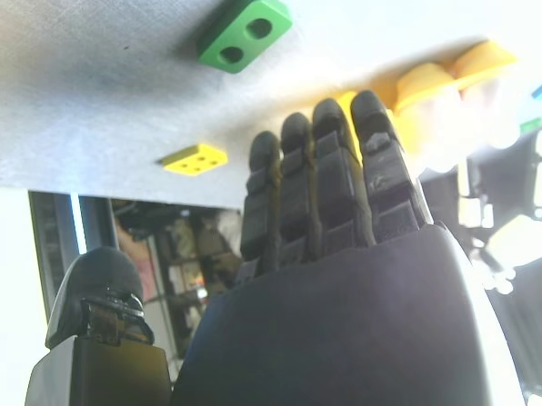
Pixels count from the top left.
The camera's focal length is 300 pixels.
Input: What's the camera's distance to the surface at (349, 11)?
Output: 15.6 centimeters.
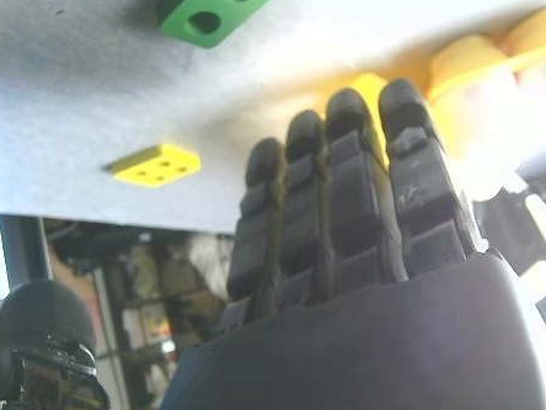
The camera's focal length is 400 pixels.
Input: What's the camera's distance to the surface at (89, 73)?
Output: 17.8 centimeters.
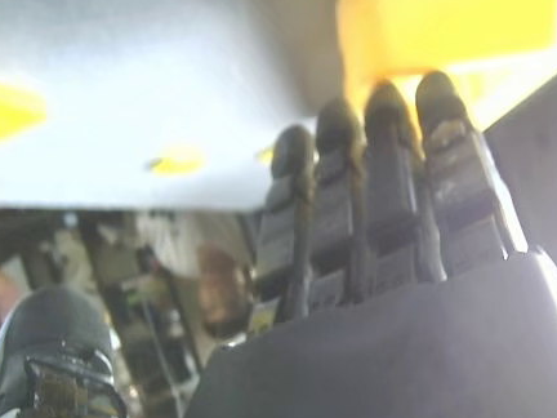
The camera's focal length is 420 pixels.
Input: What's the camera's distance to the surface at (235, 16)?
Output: 21.4 centimeters.
